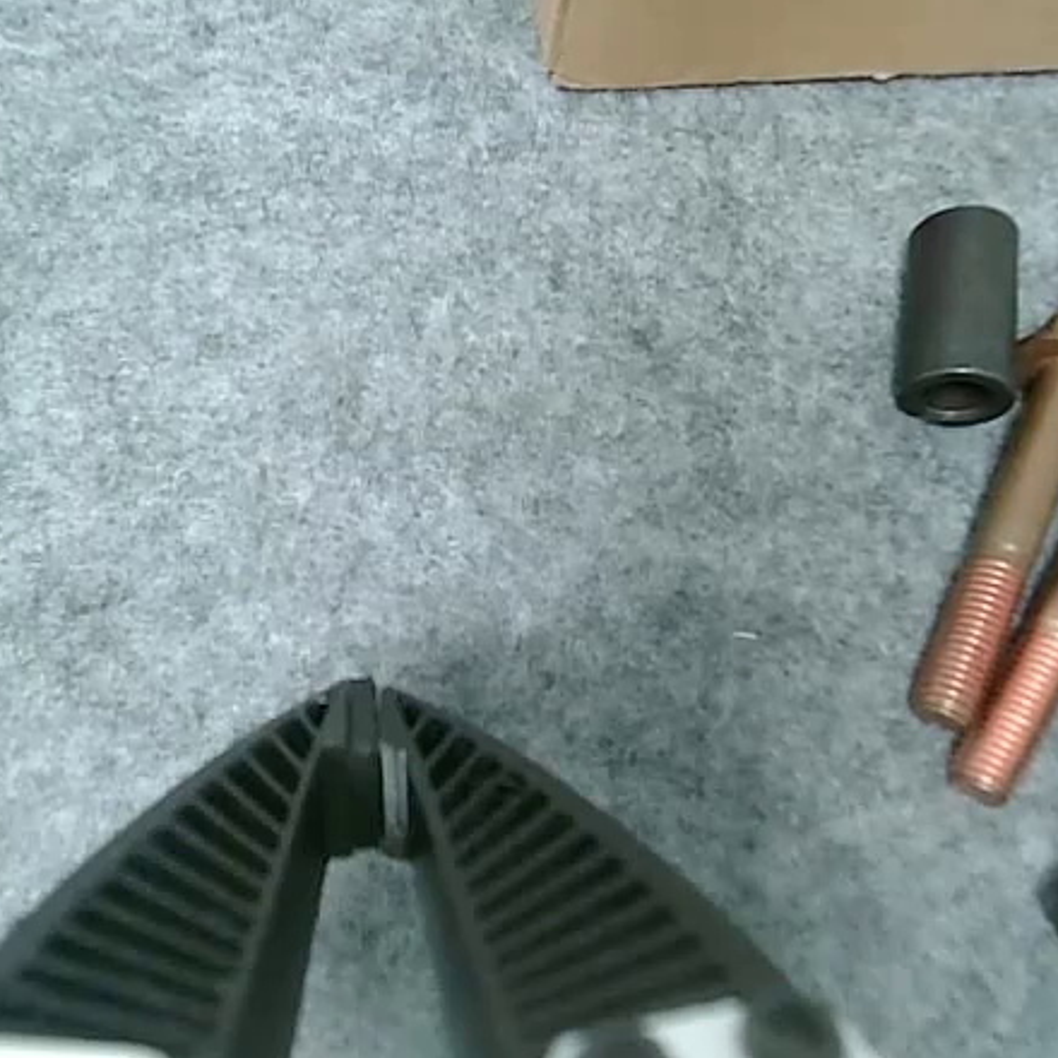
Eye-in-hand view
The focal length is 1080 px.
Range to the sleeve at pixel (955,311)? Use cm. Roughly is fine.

roughly 18 cm

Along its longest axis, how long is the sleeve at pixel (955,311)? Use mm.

roughly 37 mm

